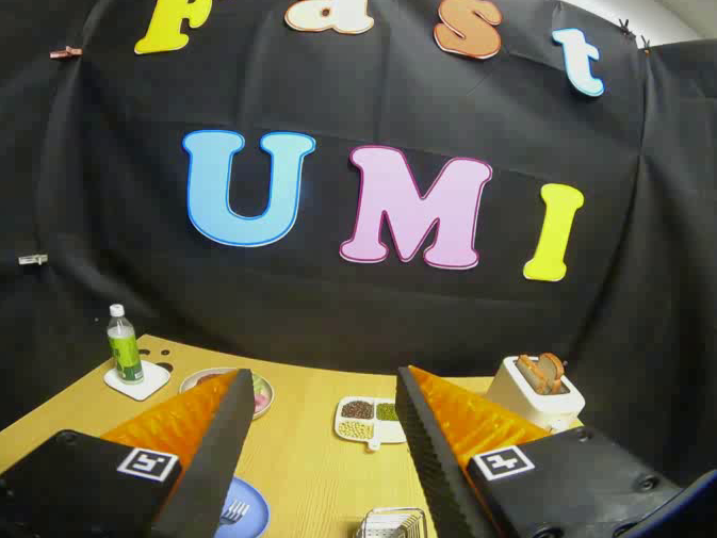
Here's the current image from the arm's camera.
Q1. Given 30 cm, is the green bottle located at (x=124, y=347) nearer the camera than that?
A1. No

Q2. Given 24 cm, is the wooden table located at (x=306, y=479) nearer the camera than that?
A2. No

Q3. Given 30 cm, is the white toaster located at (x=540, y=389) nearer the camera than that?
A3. No

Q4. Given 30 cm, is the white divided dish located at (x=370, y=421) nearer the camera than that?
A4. No

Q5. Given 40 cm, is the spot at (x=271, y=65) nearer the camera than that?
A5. No

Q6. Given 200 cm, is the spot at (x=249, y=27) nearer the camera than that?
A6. Yes

